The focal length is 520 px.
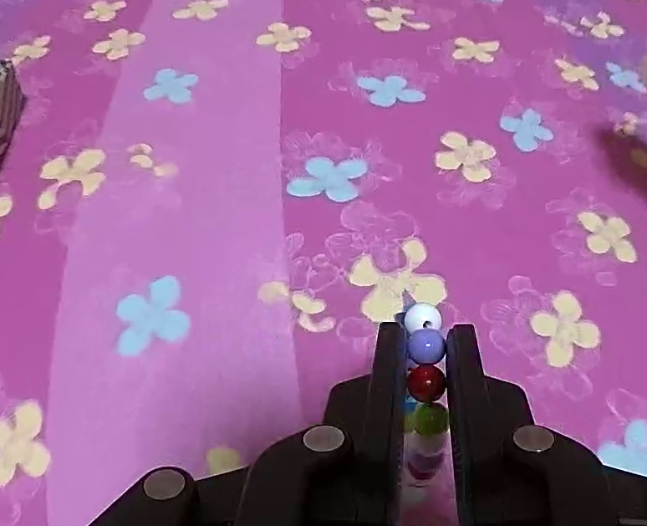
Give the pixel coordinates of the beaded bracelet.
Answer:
(424, 386)

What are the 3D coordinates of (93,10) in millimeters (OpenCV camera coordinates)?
(-209, -207, 375)

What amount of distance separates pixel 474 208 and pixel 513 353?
88 millimetres

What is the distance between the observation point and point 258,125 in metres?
0.30

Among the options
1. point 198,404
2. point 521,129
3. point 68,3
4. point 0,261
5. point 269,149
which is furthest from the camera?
point 68,3

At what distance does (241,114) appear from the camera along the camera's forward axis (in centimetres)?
30.5

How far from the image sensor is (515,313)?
0.776 feet

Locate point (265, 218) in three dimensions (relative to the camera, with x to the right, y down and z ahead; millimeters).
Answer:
(-30, -22, 262)

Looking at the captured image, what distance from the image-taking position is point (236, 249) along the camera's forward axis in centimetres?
25.1

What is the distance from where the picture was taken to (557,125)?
319 millimetres

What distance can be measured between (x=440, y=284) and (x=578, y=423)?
9.4cm

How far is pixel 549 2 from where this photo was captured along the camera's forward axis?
17.01 inches

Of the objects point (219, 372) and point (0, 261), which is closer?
point (219, 372)

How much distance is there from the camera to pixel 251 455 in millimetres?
197

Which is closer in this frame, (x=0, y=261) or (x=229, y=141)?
(x=0, y=261)

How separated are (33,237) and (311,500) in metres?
0.24

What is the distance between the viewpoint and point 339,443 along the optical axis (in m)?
0.08

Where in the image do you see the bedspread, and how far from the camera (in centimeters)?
(279, 74), 33.0 centimeters

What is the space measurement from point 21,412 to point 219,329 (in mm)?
104

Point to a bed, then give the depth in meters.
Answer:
(279, 140), 0.294 meters
